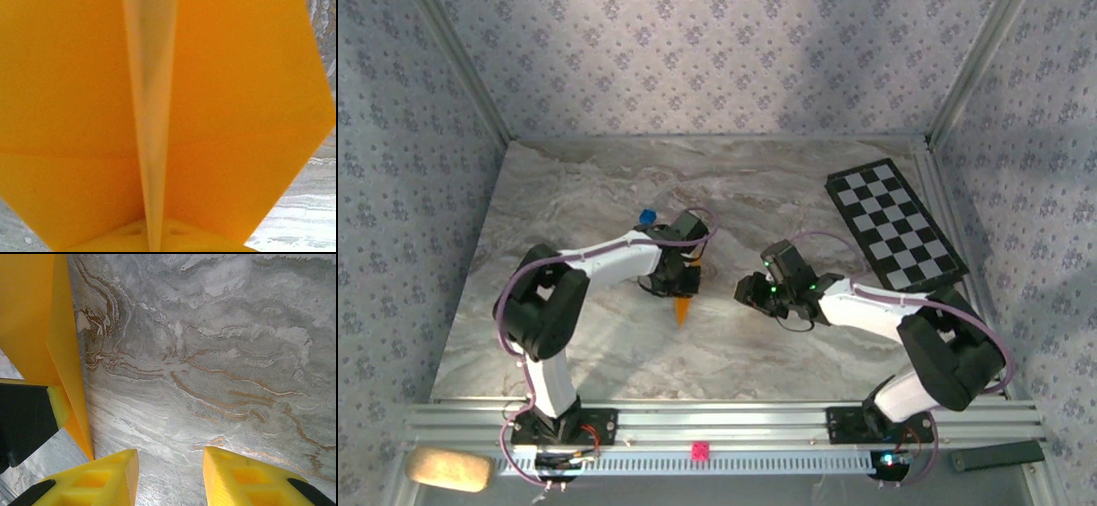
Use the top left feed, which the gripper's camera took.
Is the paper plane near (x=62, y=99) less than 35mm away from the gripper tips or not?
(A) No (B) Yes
A
